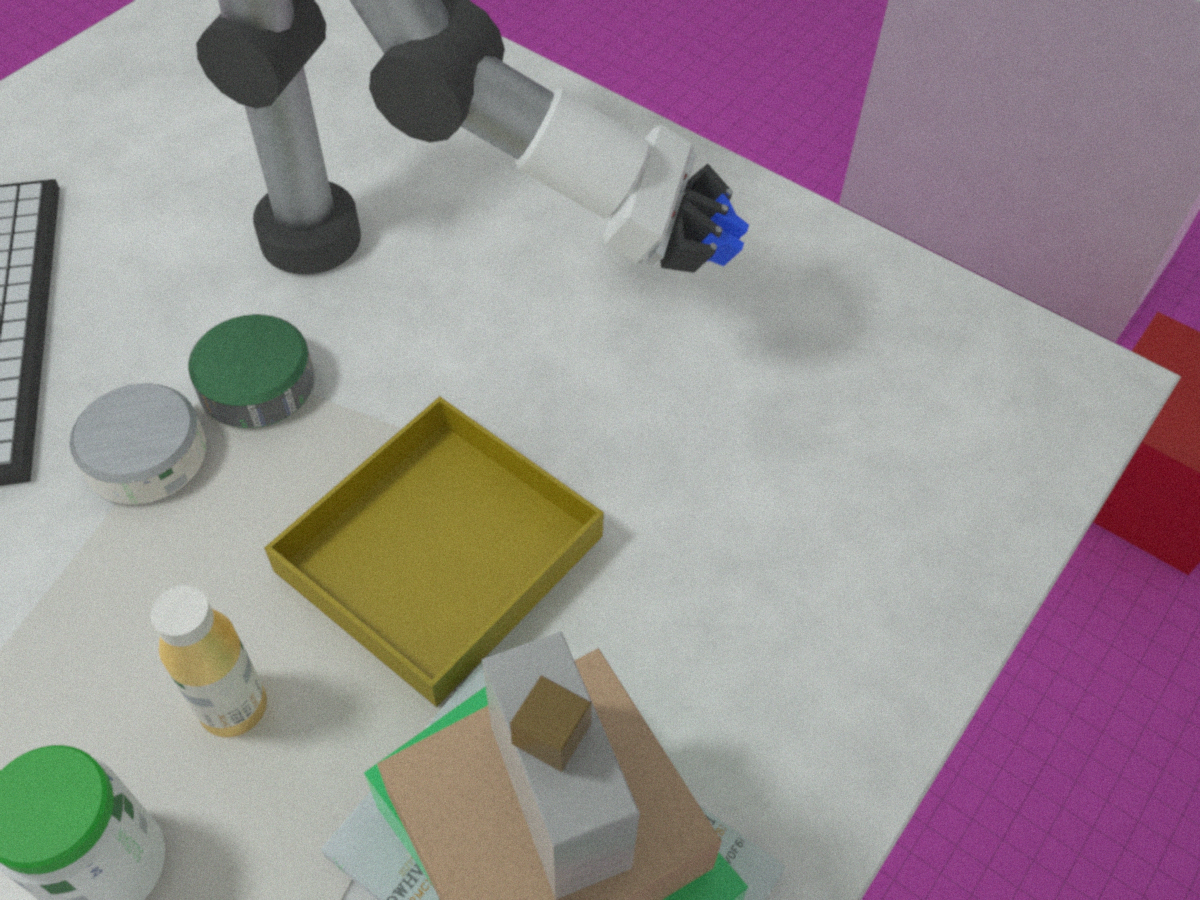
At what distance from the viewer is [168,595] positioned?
0.65 meters

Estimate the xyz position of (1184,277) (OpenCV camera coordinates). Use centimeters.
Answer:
(108.8, -32.1, 224.7)

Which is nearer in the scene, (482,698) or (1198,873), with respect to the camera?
(482,698)

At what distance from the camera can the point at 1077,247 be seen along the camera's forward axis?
2064 mm

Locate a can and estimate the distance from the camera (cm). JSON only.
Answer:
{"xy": [251, 370], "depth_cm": 85.7}

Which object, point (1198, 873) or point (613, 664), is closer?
point (613, 664)

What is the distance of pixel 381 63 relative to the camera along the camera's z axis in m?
0.72

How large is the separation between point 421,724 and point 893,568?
1.081ft

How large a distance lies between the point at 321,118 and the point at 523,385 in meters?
0.35

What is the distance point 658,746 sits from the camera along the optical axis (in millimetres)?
613

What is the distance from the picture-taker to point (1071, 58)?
184.4 cm

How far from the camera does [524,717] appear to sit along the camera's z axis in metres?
0.51

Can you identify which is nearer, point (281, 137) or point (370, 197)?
point (281, 137)

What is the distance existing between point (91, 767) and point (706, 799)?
343 millimetres

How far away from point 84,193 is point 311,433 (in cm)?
33.4

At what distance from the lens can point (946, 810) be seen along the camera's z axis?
5.428 ft

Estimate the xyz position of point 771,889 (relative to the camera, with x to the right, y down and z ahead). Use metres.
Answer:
(0.096, 0.246, 0.677)

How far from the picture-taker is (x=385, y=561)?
806 millimetres
